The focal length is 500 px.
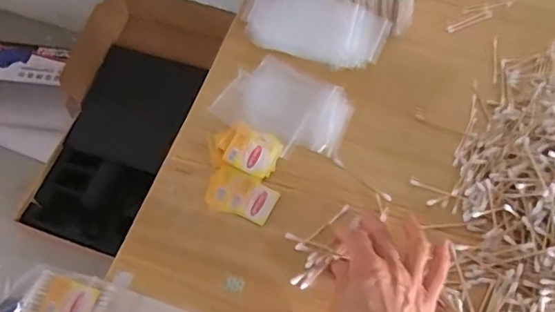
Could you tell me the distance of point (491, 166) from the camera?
0.550 meters

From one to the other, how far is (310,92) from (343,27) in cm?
8.8

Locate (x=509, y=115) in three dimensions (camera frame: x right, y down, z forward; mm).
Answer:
(276, -48, 598)

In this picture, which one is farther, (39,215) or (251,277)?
(39,215)

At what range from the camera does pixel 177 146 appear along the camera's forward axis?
0.564 meters

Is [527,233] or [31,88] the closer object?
[527,233]

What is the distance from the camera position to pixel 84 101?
4.257 ft

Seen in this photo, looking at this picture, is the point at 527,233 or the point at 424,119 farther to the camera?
the point at 424,119

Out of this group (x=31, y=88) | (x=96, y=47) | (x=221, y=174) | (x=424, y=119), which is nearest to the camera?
(x=221, y=174)

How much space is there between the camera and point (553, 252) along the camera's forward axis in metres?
0.483

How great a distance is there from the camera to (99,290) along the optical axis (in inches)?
18.49

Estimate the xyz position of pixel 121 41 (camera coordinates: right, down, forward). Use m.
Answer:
(-0.415, -0.305, 1.336)

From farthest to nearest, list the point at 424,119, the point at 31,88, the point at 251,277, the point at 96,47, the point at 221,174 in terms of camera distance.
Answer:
the point at 31,88, the point at 96,47, the point at 424,119, the point at 221,174, the point at 251,277

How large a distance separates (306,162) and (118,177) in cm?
78.2

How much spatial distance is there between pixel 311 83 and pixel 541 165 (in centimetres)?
26.4

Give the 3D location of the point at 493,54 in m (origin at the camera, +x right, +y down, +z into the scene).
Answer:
(0.278, -0.131, 0.649)

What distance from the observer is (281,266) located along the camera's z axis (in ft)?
1.627

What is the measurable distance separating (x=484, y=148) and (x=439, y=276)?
18.6 cm

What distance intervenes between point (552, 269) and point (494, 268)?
0.051 metres

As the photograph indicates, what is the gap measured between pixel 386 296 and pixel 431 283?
0.060 meters

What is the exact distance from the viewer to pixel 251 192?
1.753 feet

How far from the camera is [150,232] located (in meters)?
0.513

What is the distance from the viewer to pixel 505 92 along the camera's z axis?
61.7 cm
